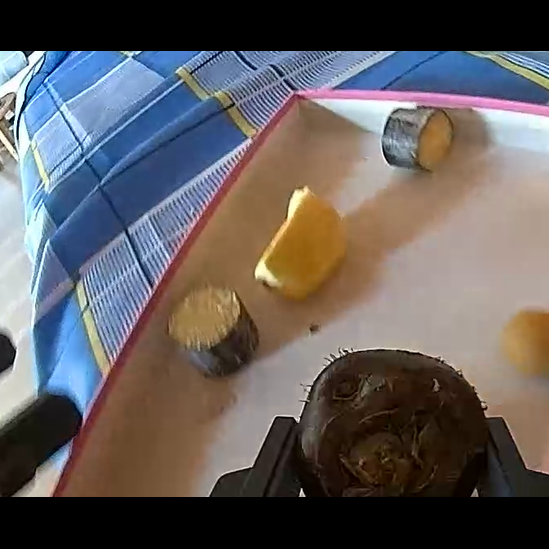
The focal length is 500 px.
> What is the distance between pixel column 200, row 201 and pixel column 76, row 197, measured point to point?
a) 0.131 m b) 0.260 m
a
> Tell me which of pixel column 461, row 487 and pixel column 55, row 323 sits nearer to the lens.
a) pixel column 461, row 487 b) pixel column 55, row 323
a
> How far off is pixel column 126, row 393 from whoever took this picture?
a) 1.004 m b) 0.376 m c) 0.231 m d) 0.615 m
c
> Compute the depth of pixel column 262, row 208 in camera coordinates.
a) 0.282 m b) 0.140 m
a
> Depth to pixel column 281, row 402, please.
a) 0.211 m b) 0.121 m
a
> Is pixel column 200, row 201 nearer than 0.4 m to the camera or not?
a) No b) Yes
b
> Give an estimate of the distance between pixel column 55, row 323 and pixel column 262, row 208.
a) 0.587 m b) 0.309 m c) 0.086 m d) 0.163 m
d
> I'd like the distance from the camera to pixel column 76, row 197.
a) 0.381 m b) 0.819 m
a
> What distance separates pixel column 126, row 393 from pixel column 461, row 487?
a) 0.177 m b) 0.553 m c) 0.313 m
a
